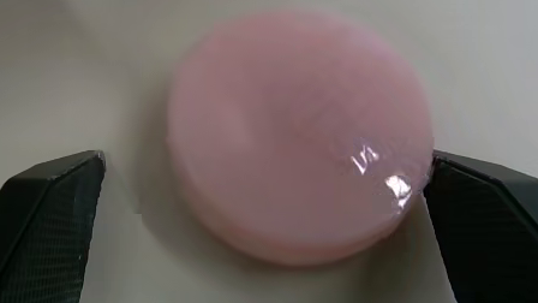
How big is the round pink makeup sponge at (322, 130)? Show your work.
Actual size ~ 5.2 cm
Edges: (174, 168), (427, 104)
Size in pixels = sqrt((427 - 174)**2 + (168 - 104)**2) = 261 px
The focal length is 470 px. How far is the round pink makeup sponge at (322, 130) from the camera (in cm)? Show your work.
Distance from the camera = focal length * actual size / size in pixels = 470 * 5.2 / 261 = 9.4 cm
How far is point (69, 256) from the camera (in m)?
0.09
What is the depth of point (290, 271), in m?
0.09
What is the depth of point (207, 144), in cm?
9.0
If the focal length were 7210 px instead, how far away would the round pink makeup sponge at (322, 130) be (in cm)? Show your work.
Distance from the camera = focal length * actual size / size in pixels = 7210 * 5.2 / 261 = 143.6 cm
